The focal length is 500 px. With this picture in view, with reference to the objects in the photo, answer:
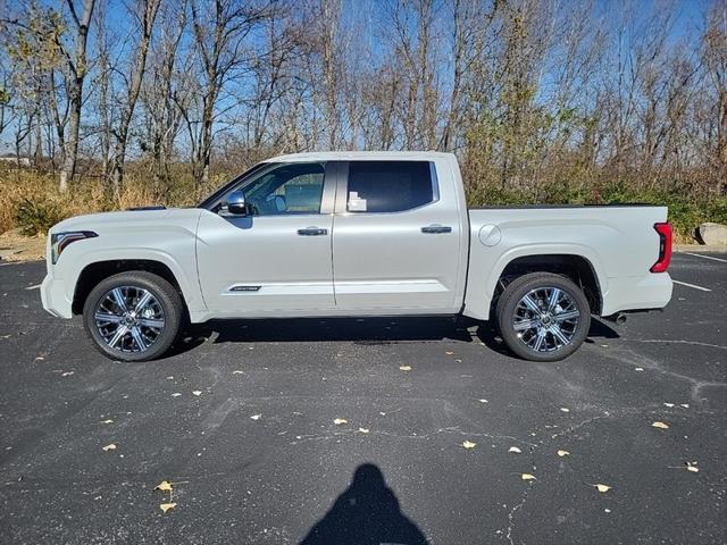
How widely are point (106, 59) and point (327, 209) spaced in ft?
68.7

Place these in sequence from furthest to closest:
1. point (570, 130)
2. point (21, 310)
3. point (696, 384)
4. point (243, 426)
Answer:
1. point (570, 130)
2. point (21, 310)
3. point (696, 384)
4. point (243, 426)

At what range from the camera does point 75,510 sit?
8.54ft

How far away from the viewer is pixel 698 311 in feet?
22.0

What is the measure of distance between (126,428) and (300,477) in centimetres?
140

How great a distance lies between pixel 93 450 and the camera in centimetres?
320

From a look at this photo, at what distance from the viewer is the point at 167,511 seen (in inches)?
102

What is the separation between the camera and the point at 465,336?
5531 millimetres

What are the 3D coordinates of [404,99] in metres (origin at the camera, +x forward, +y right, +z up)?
(18.47, 1.53, 6.39)

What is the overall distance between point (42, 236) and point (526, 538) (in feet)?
45.3

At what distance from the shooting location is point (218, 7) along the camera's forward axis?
59.5 ft

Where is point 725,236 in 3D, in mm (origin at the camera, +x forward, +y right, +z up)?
(13688, 9893, 978)

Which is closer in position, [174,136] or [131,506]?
[131,506]

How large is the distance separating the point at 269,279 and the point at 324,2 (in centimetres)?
1667

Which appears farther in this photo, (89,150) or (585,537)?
(89,150)

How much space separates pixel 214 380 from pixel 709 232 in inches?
572

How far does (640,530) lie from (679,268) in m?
9.37

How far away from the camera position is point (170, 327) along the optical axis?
15.1 ft

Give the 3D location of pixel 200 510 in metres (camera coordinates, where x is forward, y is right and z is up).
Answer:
(2.61, -0.85, -1.24)

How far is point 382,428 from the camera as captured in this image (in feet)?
11.4

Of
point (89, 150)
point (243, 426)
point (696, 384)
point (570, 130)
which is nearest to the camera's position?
point (243, 426)

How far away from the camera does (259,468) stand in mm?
3002

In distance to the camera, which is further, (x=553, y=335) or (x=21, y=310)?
(x=21, y=310)
